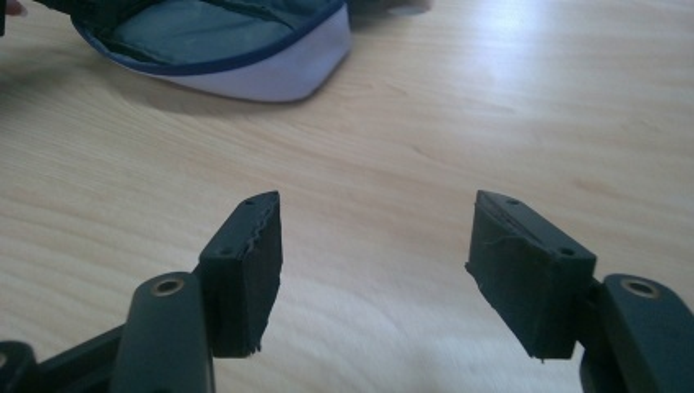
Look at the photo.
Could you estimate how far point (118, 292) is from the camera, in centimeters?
17.2 cm
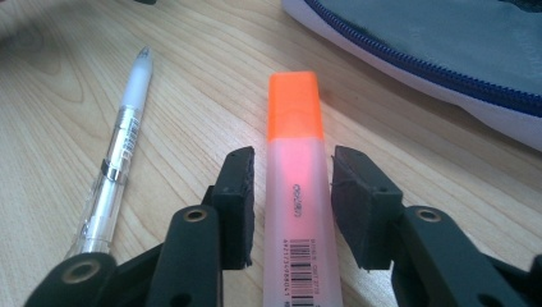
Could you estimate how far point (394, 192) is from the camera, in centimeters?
6.8 cm
